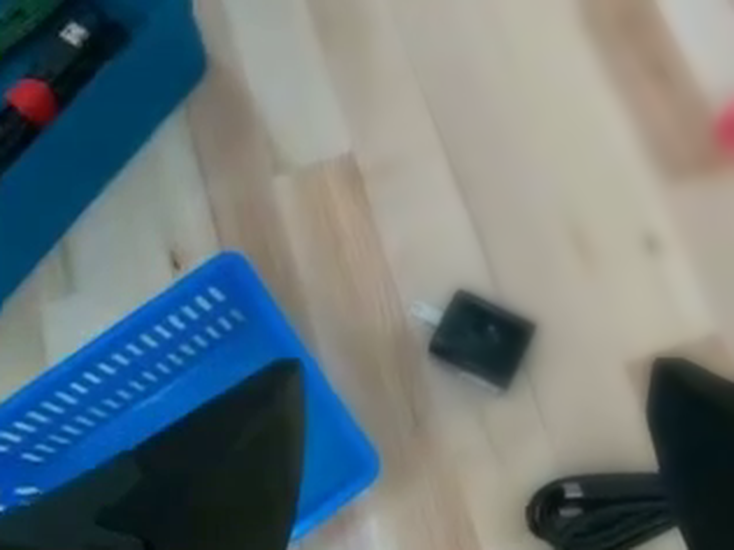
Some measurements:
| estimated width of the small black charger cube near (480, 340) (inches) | 1.2 |
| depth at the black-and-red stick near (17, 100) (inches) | 15.1 |
